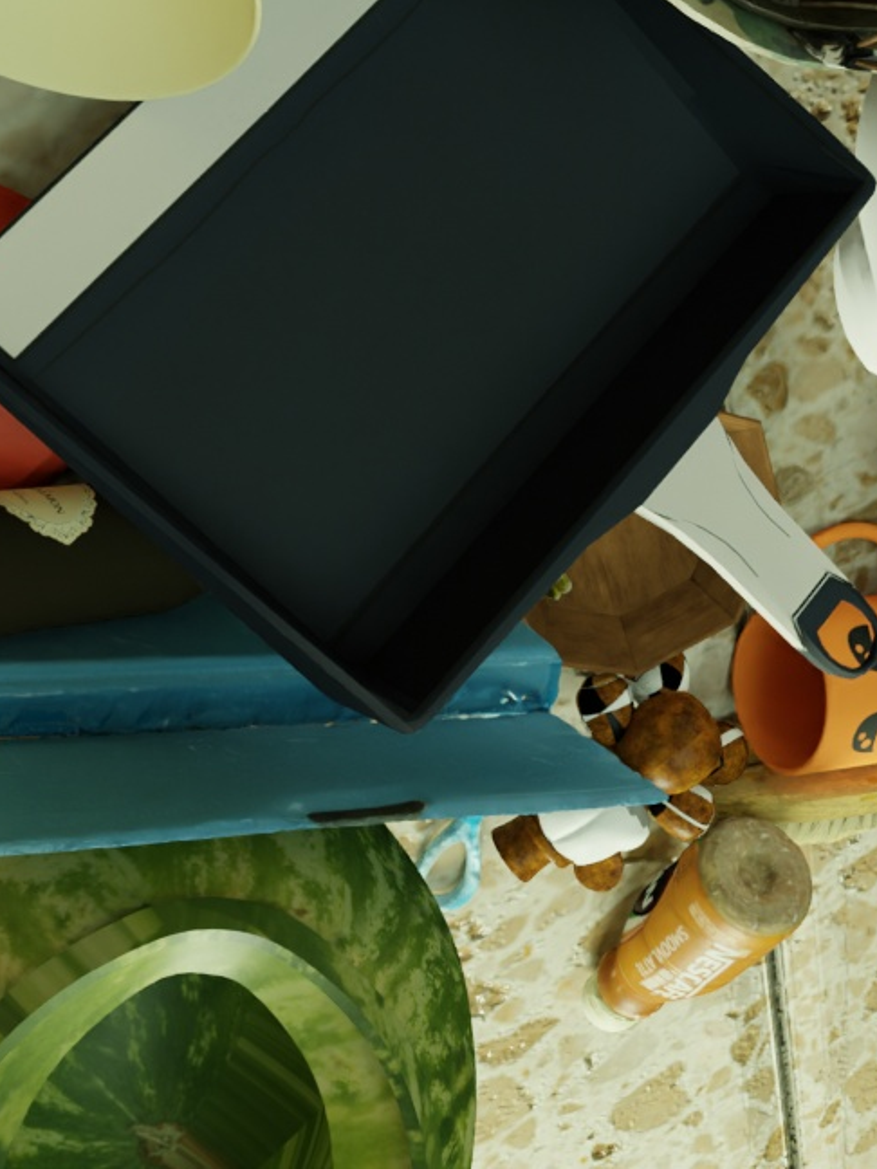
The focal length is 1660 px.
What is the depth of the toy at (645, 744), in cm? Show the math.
Edges: (666, 660), (531, 879)
Real span ~ 11.3 cm
Span in the image = sqrt((666 - 531)**2 + (879 - 660)**2) = 257 px
Depth = focal length * real span / span in the image = 1660 * 11.3 / 257 = 73.0 cm
